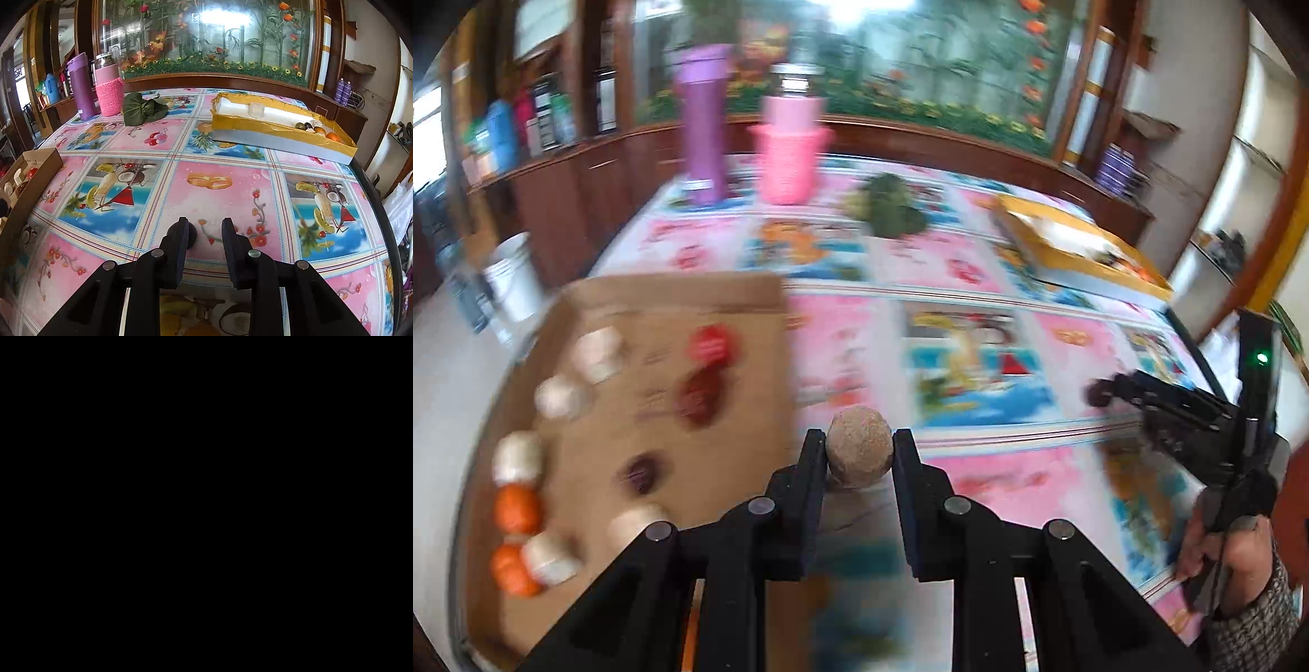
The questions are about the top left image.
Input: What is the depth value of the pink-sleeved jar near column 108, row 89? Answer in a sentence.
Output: The pink-sleeved jar near column 108, row 89 lies at roughly 33.5 centimetres from the camera.
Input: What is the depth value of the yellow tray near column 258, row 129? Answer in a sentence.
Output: The yellow tray near column 258, row 129 lies at roughly 23.2 centimetres from the camera.
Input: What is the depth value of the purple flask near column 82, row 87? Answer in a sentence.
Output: The purple flask near column 82, row 87 lies at roughly 33.5 centimetres from the camera.
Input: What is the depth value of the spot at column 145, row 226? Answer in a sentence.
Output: The spot at column 145, row 226 lies at roughly 14.7 centimetres from the camera.
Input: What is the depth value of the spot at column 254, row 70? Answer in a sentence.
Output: The spot at column 254, row 70 lies at roughly 105.1 centimetres from the camera.
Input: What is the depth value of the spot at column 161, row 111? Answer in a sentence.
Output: The spot at column 161, row 111 lies at roughly 35.5 centimetres from the camera.
